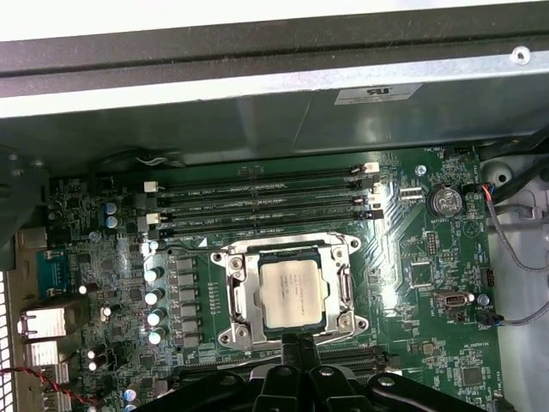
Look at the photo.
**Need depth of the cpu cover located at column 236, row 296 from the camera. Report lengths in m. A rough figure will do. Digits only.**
0.22

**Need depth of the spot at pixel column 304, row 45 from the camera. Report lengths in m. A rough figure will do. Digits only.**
0.09

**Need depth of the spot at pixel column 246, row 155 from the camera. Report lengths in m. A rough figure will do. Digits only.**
0.22

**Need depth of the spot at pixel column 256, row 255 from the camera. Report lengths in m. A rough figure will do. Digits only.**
0.22

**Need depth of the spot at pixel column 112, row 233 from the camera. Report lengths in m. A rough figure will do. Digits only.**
0.23

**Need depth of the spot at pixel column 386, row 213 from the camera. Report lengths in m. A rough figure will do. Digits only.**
0.24

